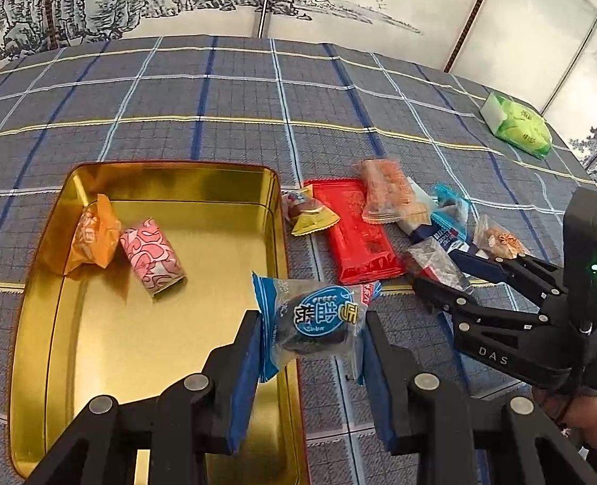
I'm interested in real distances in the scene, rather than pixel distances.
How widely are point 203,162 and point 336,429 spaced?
0.22 m

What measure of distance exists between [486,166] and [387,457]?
415mm

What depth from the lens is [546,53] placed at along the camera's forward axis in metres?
0.66

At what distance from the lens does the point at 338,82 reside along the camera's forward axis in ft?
1.52

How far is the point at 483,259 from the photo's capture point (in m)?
0.25

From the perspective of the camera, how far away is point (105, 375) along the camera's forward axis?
185 millimetres

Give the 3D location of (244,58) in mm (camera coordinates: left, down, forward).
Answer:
(90, -298, 464)

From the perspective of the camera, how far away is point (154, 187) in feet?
0.85

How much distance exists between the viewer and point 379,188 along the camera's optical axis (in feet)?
0.95

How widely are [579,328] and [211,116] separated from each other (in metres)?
0.40

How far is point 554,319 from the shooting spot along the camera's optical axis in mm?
161

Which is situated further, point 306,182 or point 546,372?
point 306,182

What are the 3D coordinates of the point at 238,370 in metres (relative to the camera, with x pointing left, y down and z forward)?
(0.019, 0.039, 0.094)

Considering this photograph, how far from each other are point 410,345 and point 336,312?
157mm

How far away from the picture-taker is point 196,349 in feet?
0.70

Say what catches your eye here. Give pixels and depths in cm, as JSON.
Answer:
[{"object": "orange snack", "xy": [91, 238], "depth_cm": 20.3}, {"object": "open gold tin", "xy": [145, 354], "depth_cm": 20.2}, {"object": "pink snack", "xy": [153, 257], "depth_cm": 21.6}, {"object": "blue-wrapped dark snack", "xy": [314, 323], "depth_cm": 11.8}]

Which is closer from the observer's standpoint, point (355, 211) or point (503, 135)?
point (355, 211)

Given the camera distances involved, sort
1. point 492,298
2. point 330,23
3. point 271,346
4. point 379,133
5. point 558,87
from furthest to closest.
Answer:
1. point 558,87
2. point 330,23
3. point 379,133
4. point 492,298
5. point 271,346
